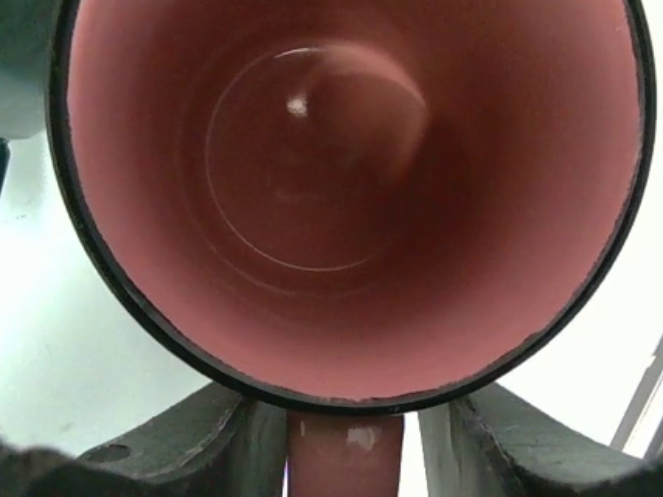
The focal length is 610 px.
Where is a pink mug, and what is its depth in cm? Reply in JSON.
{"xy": [353, 125], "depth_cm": 15.2}
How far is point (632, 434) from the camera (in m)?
0.235
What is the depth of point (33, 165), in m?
0.189
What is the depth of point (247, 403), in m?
0.096
